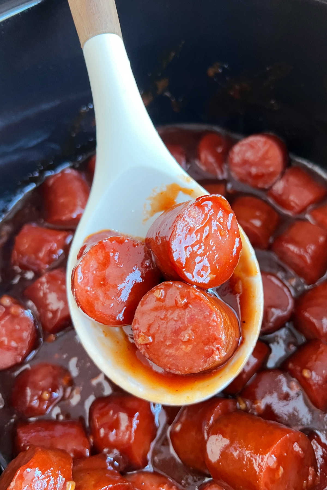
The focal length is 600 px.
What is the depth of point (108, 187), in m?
0.210
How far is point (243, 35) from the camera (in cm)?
22.1
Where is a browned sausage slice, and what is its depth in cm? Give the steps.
Location: (185, 328)
Opposite edges: (136, 313), (236, 345)
Size in the image = sqrt((236 - 136)**2 + (345 - 313)**2) = 105 px
Real size ~ 3.1 cm
Depth = focal length * real size / size in the image = 600 * 3.1 / 105 = 17.7 cm
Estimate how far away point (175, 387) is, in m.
0.192
